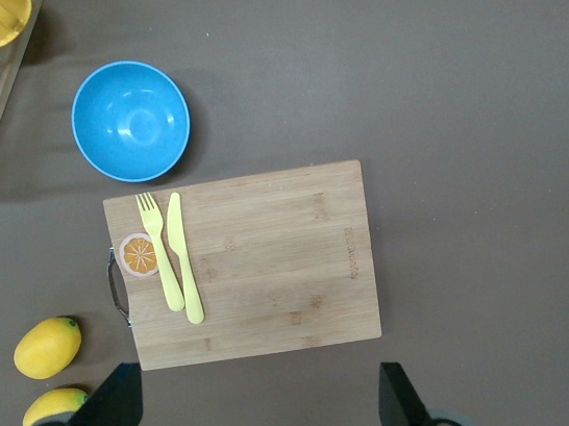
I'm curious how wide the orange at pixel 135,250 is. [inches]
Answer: 1.8 inches.
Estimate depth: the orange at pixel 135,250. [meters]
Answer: 0.515 meters.
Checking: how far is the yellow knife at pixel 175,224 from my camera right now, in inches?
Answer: 20.1 inches.
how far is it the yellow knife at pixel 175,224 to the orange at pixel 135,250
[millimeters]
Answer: 62 millimeters.
